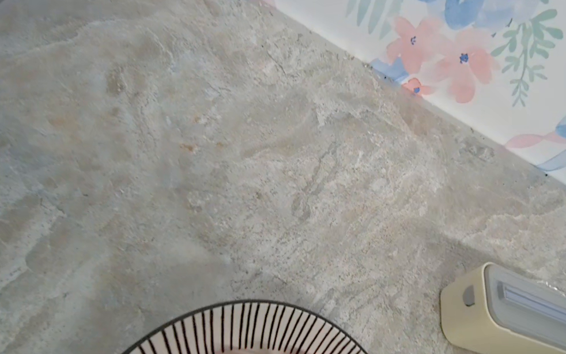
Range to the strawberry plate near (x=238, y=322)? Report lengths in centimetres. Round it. Maybe 24 cm.
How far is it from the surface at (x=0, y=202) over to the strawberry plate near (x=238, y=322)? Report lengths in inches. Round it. Around 6 in.
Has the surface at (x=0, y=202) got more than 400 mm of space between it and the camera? No.
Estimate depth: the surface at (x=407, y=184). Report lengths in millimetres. I'd say 389 mm.
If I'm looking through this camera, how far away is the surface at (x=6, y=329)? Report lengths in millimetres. Looks like 230 mm.
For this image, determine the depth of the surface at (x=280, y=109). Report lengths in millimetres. About 379 mm from the camera.
